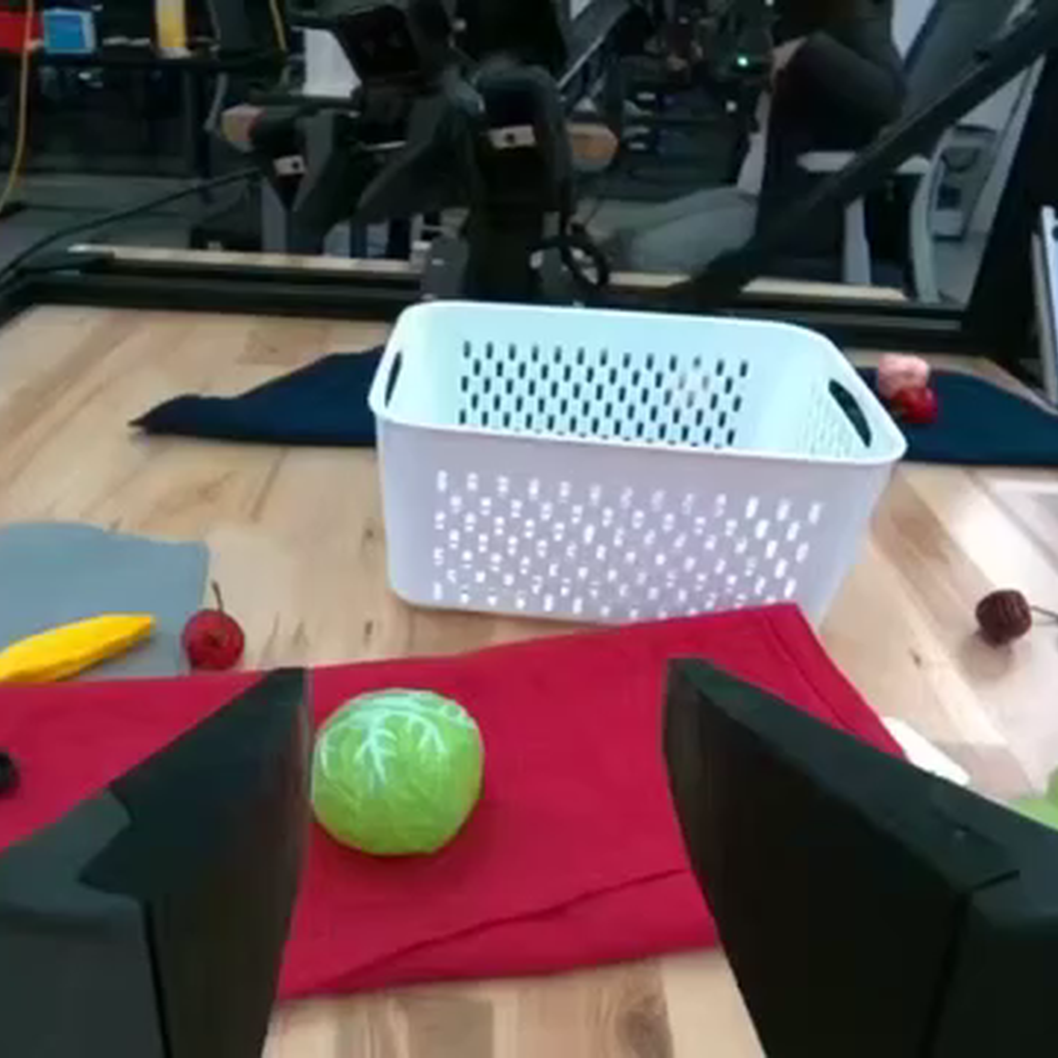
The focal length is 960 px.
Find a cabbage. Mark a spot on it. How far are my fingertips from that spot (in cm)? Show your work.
Where the fingertips would meet: at (483, 705), depth ≈ 11.0 cm
Cabbage: at (395, 771), depth ≈ 24.2 cm
Forward = object depth - fingertip depth = 24.2 - 11.0 = 13.2 cm
Right of the fingertips ≈ -1.0 cm
Down from the fingertips ≈ 4.0 cm
Distance = sqrt(forward^2 + right^2 + down^2) = sqrt(13.2^2 + (-1.0)^2 + 4.0^2) = 13.8 cm
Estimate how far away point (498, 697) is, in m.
0.326
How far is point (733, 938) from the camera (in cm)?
8.8
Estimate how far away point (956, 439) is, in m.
0.542
